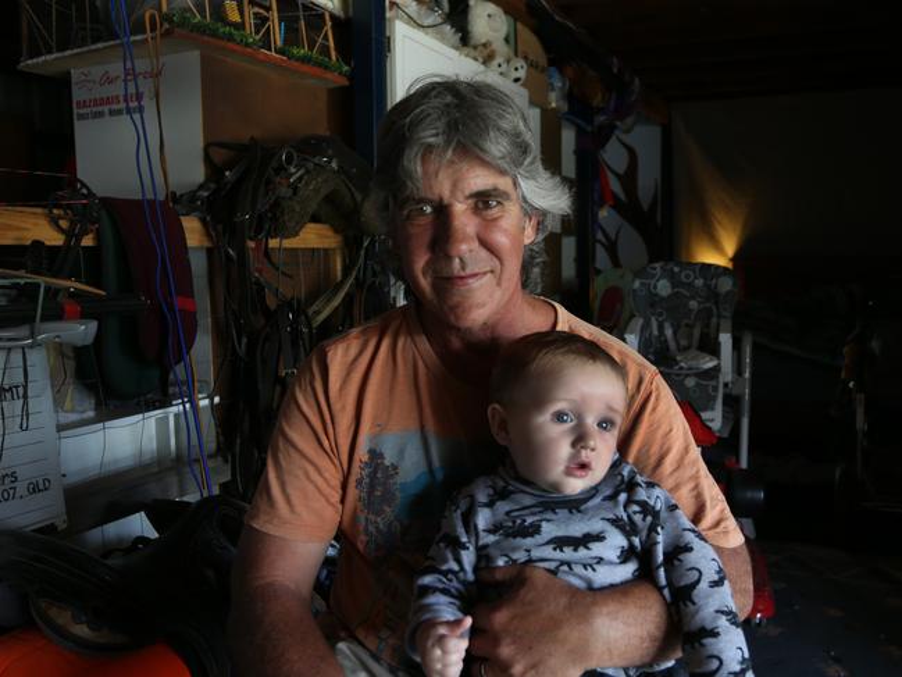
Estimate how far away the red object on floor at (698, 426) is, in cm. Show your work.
Opposite edges: (677, 400), (715, 444)
Actual size ≈ 21.2 cm
Size in pixels = √((715 - 677)² + (444 - 400)²) = 58 px
Focal length ≈ 780 px
Distance from the camera = focal length × actual size / size in pixels = 780 × 21.2 / 58 = 285.1 cm
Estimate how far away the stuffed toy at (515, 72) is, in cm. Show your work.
Opposite edges: (516, 56), (516, 84)
Actual size ≈ 14.3 cm
Size in pixels = 84 - 56 = 28 px
Distance from the camera = focal length × actual size / size in pixels = 780 × 14.3 / 28 = 398.4 cm
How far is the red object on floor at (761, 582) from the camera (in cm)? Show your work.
Opposite edges: (755, 542), (757, 623)
Actual size ≈ 28.6 cm
Size in pixels = √((757 - 755)² + (623 - 542)²) = 81 px
Distance from the camera = focal length × actual size / size in pixels = 780 × 28.6 / 81 = 275.4 cm
